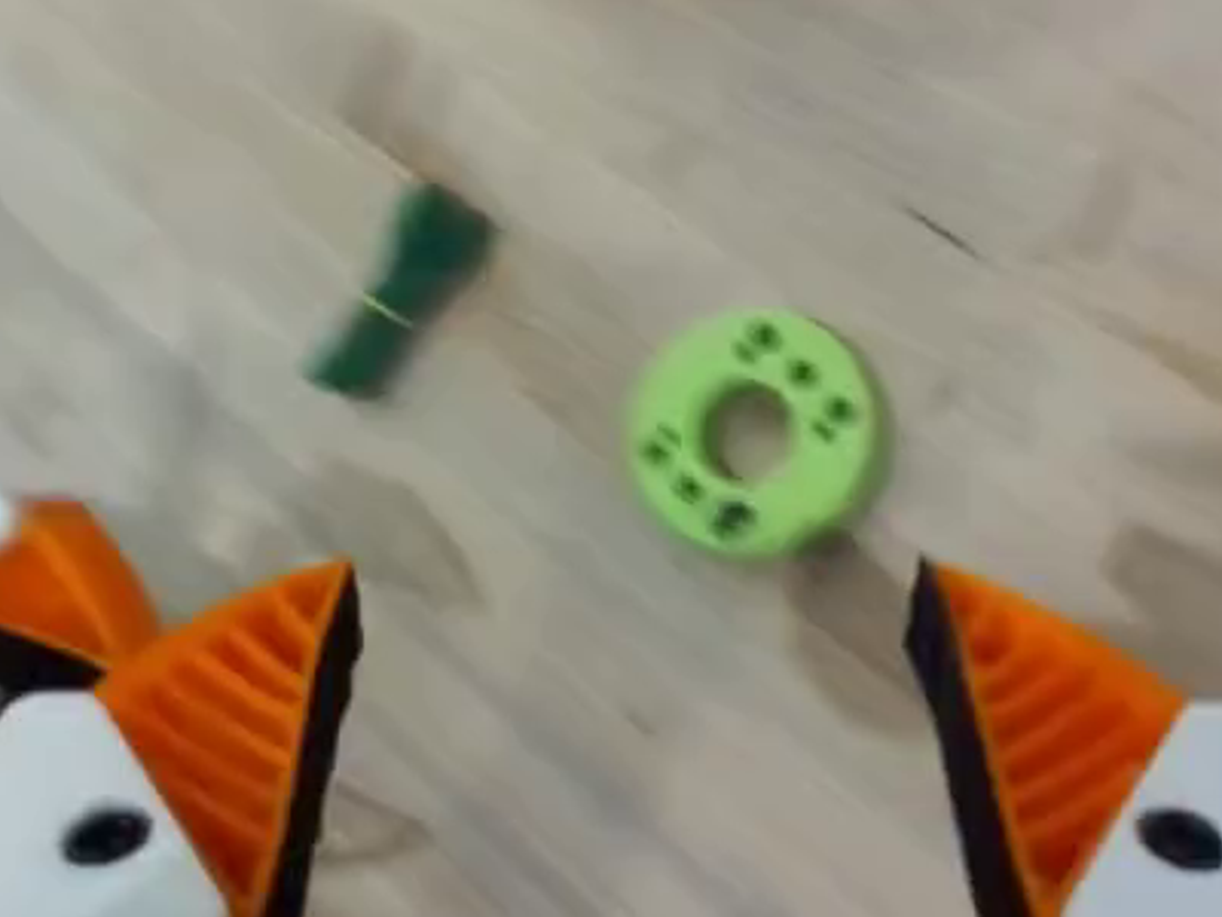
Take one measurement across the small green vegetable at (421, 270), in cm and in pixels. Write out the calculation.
Actual size ~ 9.1 cm
Endpoints: (355, 395), (460, 199)
Size in the image = sqrt((460 - 355)**2 + (395 - 199)**2) = 222 px
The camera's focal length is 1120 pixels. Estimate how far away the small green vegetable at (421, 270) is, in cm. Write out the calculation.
Distance from the camera = focal length * actual size / size in the image = 1120 * 9.1 / 222 = 45.9 cm
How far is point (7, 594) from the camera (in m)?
0.32
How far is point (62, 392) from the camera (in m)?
0.56
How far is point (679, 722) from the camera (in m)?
0.43
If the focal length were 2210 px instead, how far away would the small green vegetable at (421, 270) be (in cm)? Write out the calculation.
Distance from the camera = focal length * actual size / size in the image = 2210 * 9.1 / 222 = 90.6 cm
